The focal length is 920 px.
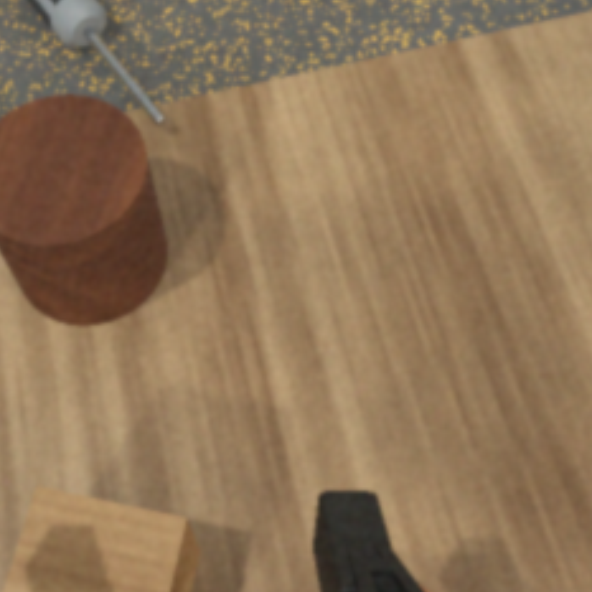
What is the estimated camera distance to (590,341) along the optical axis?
0.267m

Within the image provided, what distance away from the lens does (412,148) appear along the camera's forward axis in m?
0.297

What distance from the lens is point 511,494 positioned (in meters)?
0.247

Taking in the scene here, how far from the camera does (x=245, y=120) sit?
30.2 cm

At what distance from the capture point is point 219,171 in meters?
0.293

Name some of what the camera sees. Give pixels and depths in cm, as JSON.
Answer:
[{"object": "cylinder", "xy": [72, 207], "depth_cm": 23.0}, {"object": "block", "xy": [97, 590], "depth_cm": 19.9}, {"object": "screwdriver", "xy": [69, 8], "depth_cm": 30.0}]

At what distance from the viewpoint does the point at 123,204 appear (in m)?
0.230
